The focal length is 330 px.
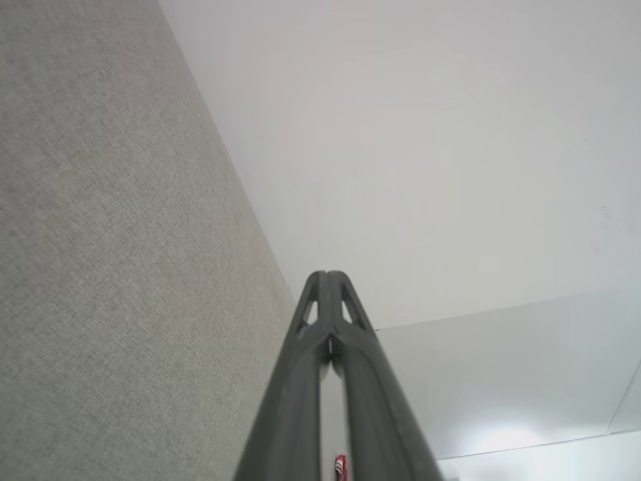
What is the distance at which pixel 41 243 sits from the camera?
162mm

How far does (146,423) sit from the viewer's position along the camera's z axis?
206 millimetres

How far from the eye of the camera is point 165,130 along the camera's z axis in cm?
28.5

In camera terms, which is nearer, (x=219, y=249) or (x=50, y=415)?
(x=50, y=415)

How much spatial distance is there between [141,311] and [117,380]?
0.139ft

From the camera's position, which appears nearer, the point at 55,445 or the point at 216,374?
the point at 55,445

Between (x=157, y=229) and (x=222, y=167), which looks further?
(x=222, y=167)

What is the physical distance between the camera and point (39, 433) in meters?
0.149

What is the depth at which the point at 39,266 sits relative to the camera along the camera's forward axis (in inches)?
6.27

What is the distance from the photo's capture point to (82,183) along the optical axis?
0.191 meters

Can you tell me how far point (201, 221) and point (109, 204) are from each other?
10.4 centimetres

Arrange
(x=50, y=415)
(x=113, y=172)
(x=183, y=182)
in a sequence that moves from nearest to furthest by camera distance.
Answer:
(x=50, y=415) → (x=113, y=172) → (x=183, y=182)

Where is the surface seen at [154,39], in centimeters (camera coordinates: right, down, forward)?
(-15.5, -18.9, 30.1)

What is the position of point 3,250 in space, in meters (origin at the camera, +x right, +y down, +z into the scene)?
(-0.140, 0.005, 0.145)

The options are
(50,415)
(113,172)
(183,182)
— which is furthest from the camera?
(183,182)

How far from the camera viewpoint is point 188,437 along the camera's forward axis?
0.786 feet

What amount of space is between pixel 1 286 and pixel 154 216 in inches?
4.38

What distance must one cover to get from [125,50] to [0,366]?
23.4 centimetres

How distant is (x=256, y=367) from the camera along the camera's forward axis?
360mm

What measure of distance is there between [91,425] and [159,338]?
63mm

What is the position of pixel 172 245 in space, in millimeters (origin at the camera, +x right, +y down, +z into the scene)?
(-113, 3, 258)

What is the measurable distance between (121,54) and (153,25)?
0.282ft

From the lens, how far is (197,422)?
0.250 metres
